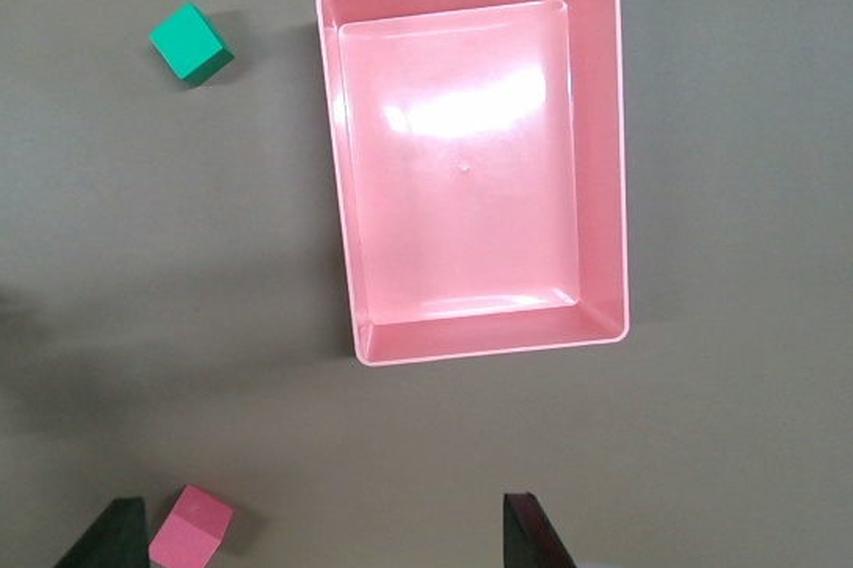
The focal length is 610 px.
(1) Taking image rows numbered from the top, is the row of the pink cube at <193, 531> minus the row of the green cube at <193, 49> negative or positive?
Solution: positive
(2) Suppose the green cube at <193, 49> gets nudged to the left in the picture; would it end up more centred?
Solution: no
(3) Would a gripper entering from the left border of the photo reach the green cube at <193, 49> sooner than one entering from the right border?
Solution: yes
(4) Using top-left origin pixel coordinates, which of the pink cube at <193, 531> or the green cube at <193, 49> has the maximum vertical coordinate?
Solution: the pink cube
